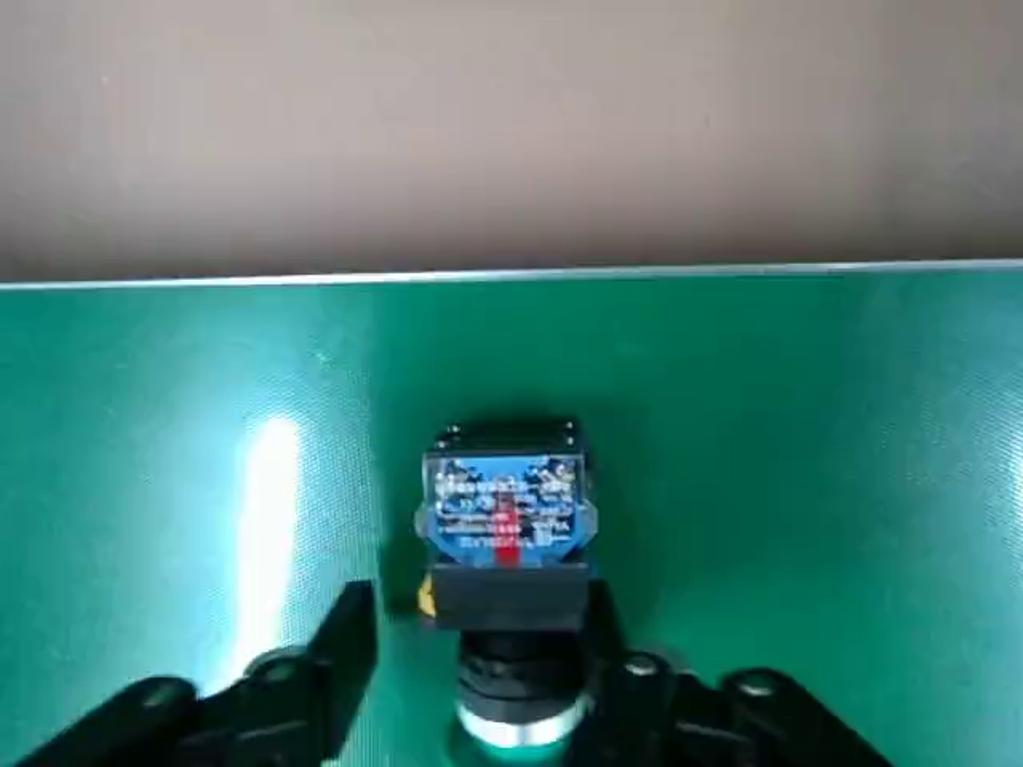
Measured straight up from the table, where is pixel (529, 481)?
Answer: 24 mm.
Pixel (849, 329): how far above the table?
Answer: 0 mm.
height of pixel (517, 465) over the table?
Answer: 24 mm.
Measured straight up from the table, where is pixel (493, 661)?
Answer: 21 mm.
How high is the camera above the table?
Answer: 144 mm.
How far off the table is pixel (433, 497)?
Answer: 23 mm.
